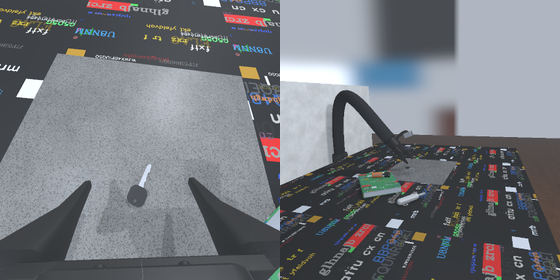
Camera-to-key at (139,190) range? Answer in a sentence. It's 13.4 cm away.
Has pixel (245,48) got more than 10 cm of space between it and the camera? yes
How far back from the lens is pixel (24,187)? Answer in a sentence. I'd say 13.3 cm.
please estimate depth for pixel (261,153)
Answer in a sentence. The depth is 16.1 cm.
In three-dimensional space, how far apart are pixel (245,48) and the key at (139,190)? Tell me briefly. approx 33.8 cm
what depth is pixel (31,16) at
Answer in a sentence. The camera is 24.2 cm from pixel (31,16).
